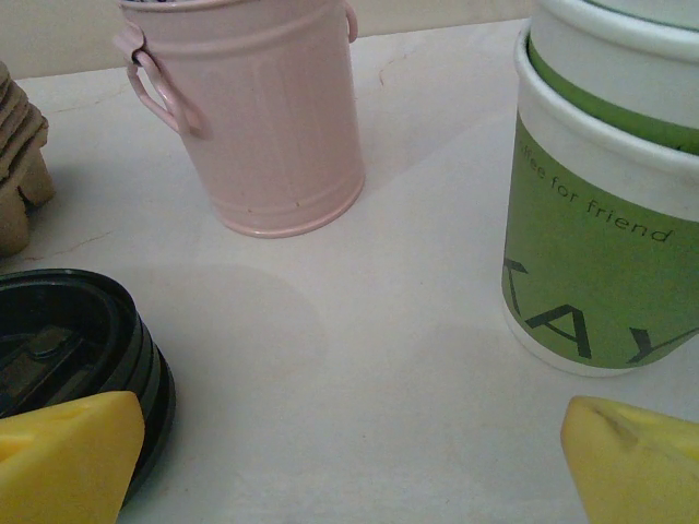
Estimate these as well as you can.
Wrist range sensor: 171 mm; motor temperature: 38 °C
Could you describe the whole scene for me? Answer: A pale pink metal bucket stands near the back of a white tabletop, with stacked green and white paper cups on the right. On the left are a stack of black lids and part of a stack of brown pulp carriers. Two yellow gripper fingers reach in from the bottom corners.
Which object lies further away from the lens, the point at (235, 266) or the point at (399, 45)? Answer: point at (399, 45)
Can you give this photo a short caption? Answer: Coffee supplies and a small pail sit on a white table in front of a gripper.
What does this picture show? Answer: It shows a white table holding a pink bucket, stacked paper cups, black lids and brown pulp carriers, seen from between two yellow gripper fingers.
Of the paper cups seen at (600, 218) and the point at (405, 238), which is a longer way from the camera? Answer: point at (405, 238)
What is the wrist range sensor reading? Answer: 171 mm
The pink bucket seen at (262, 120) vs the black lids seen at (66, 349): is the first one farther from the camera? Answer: yes
